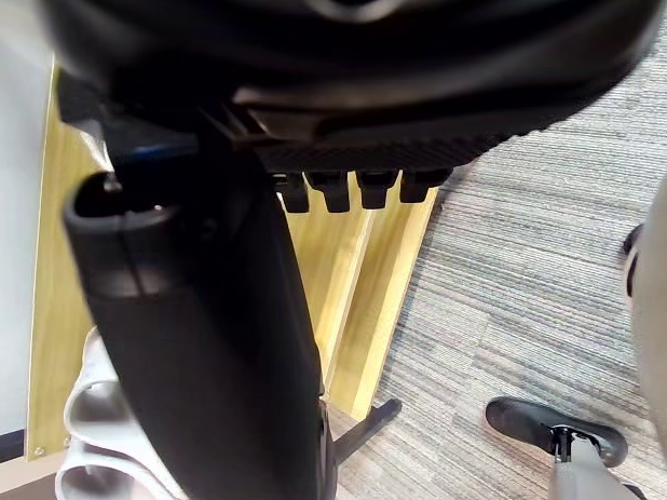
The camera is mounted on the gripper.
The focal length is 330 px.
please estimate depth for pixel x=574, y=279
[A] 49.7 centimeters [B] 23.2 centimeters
[A] 49.7 centimeters
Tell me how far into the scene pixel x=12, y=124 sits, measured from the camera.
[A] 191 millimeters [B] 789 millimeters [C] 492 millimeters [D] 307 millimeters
[D] 307 millimeters
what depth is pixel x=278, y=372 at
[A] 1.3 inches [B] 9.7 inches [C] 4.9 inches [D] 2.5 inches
[D] 2.5 inches
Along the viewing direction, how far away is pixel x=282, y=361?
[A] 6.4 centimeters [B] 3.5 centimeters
[A] 6.4 centimeters
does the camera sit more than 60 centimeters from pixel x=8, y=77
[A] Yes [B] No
[B] No
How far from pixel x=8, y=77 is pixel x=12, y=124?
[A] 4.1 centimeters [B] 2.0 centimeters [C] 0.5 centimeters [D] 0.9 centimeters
[A] 4.1 centimeters
